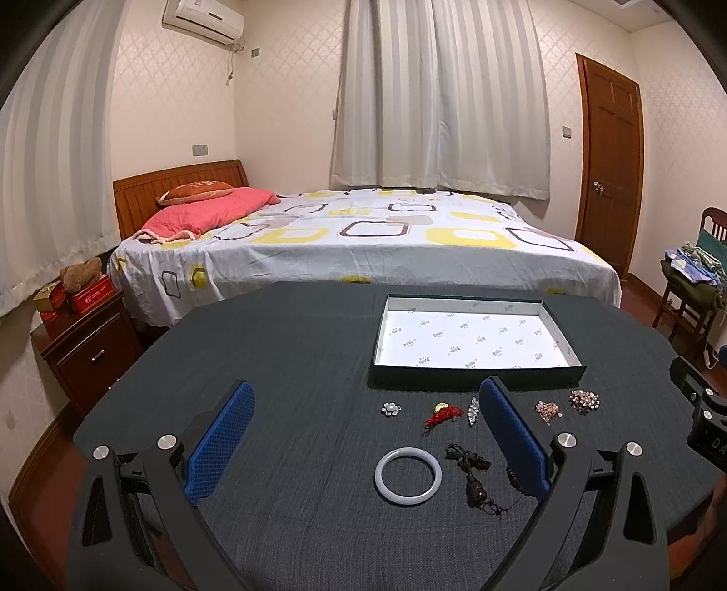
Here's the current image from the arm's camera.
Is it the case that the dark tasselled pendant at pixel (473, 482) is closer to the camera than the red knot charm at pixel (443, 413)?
Yes

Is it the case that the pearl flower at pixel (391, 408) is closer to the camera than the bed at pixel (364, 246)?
Yes

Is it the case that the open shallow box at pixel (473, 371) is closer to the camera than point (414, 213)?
Yes

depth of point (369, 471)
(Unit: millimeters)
257 mm

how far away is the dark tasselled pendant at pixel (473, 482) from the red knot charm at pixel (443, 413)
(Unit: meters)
0.098 m

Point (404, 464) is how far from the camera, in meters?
0.263 m

